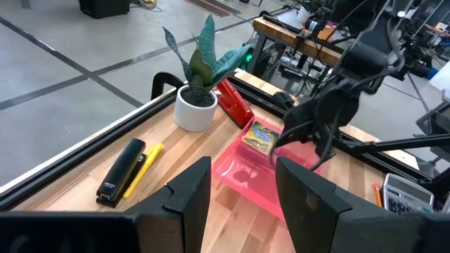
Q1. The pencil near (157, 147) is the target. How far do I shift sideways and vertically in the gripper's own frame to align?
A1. Left: 6.2 inches; down: 5.8 inches.

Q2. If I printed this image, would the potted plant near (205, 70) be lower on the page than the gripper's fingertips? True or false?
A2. False.

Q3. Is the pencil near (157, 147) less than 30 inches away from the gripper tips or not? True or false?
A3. True.

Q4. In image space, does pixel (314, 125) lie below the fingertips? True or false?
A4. False.

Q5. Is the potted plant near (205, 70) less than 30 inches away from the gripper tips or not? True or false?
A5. True.

